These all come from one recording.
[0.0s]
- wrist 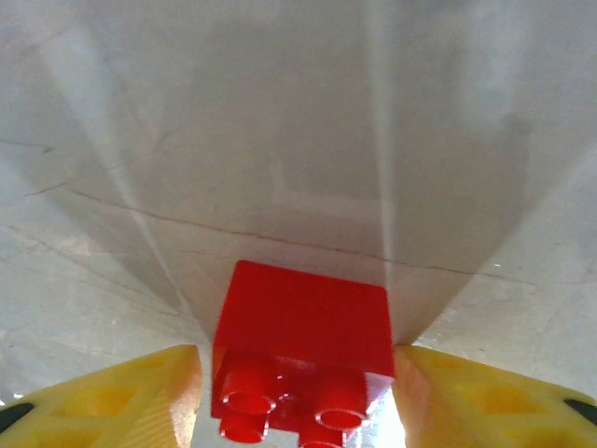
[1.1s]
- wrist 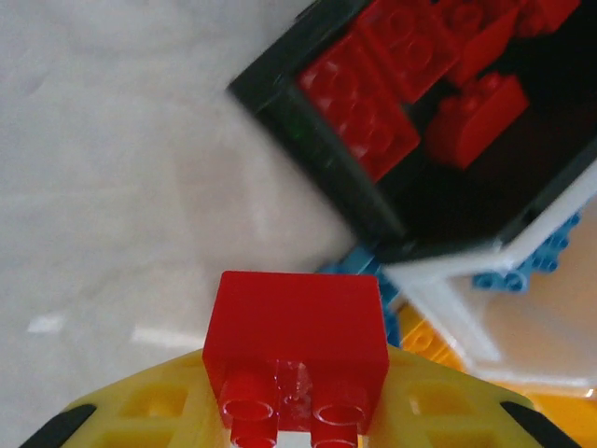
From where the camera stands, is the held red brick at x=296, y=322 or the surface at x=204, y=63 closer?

the held red brick at x=296, y=322

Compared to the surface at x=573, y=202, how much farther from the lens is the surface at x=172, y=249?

4.0 centimeters

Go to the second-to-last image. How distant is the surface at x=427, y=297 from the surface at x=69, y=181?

7.2 centimeters

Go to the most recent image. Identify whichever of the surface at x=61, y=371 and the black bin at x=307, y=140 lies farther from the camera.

the surface at x=61, y=371

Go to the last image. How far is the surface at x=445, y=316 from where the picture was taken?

20.9 centimeters

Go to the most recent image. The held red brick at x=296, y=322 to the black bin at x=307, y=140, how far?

10.5 centimeters

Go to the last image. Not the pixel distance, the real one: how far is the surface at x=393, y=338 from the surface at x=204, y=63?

18.3 centimeters

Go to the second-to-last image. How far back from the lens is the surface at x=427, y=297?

7.5 centimeters

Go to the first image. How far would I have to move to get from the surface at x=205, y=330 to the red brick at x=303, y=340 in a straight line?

3.9 centimeters

